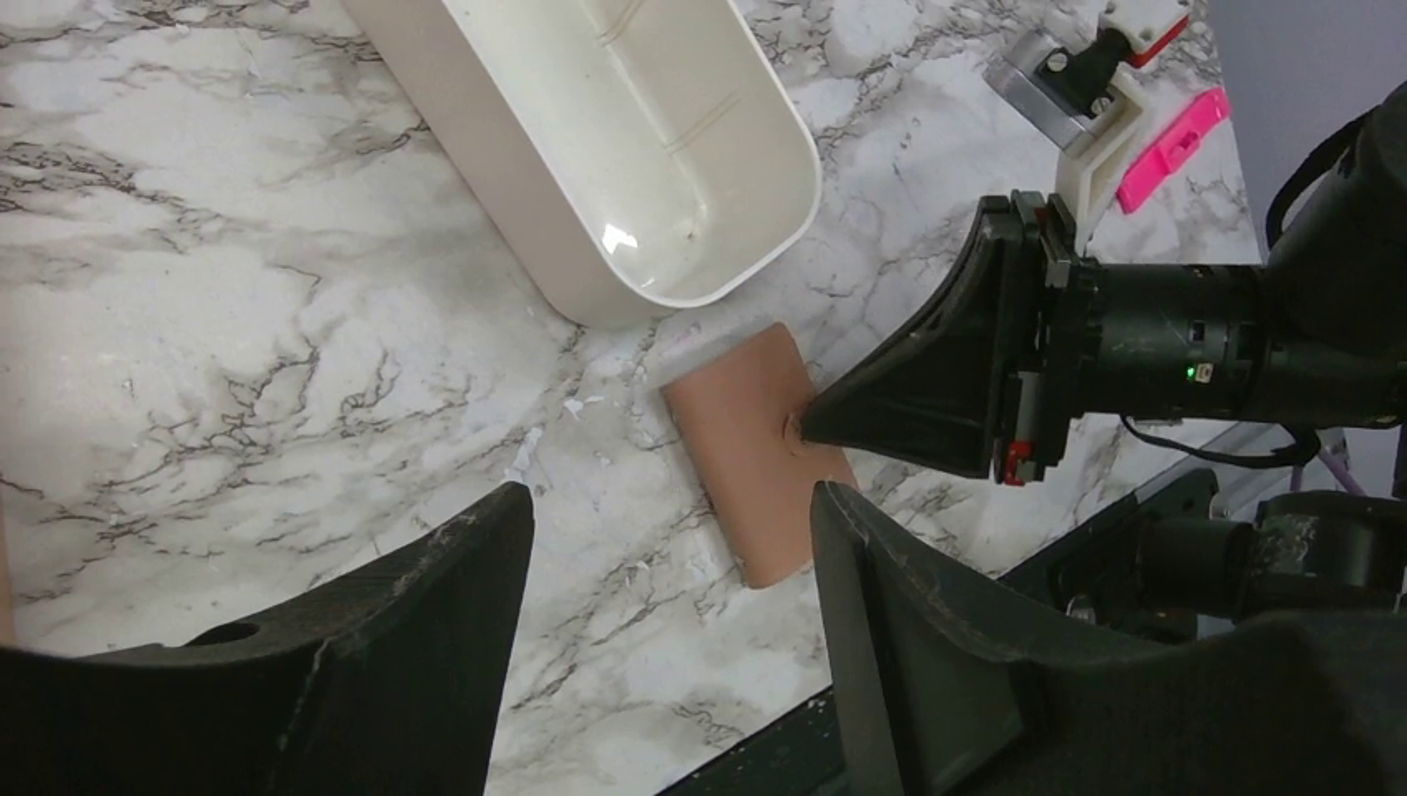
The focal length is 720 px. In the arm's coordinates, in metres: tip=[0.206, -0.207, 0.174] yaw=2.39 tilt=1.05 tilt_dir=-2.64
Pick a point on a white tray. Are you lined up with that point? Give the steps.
White tray: at (608, 111)
Going straight down, the gripper lands at: (497, 489)
Error right in the picture ≈ 0.042 m
Error up in the picture ≈ 0.166 m
Picture right, in the arm's axes = (cos(yaw), sin(yaw)) = (cos(2.39), sin(2.39)) = (-0.731, 0.683)
Picture up, in the arm's axes = (-sin(yaw), cos(yaw)) = (-0.683, -0.731)
Move = error right * picture right + error up * picture up = 0.042 * (-0.731, 0.683) + 0.166 * (-0.683, -0.731) = (-0.144, -0.093) m
New position = tip + move = (0.206, -0.207) + (-0.144, -0.093) = (0.062, -0.300) m
Length of the move = sqrt((-0.144)^2 + (-0.093)^2) = 0.171 m
Lined up (within 0.02 m)? 0.171 >= 0.02, so no
